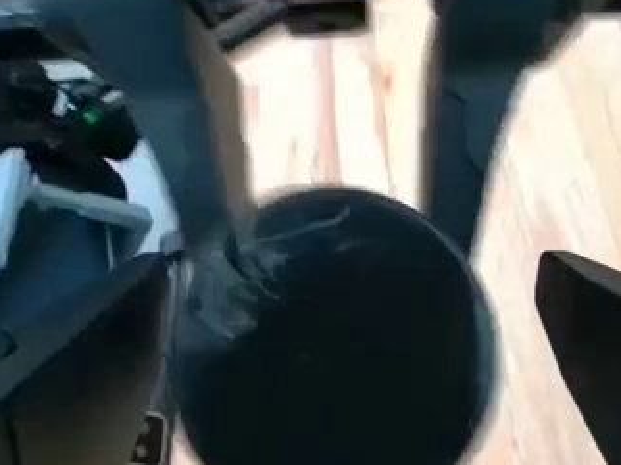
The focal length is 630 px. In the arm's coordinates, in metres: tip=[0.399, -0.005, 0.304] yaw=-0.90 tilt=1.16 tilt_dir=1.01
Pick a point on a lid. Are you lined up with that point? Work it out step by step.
Lid: pixel (337, 348)
Where the gripper would land, going straight down: (351, 276)
Offset right in the image ≈ 0.008 m (as if seen from straight overhead; perspective puts the point's pixel left of the landing spot)
Offset up in the image ≈ -0.022 m
Image right, in the arm's axes = (cos(yaw), sin(yaw)) = (cos(-0.90), sin(-0.90)) = (0.622, -0.783)
Image up, in the arm's axes = (-sin(yaw), cos(yaw)) = (0.783, 0.622)
Move = offset right * image right + offset up * image up = 0.008 * (0.622, -0.783) + (-0.022) * (0.783, 0.622) = (-0.012, -0.020) m
Goal = tip + move = (0.399, -0.005) + (-0.012, -0.020) = (0.387, -0.025) m
Distance to move = sqrt((-0.012)^2 + (-0.020)^2) = 0.023 m
Lined up (within 0.02 m)? 0.023 >= 0.02, so no
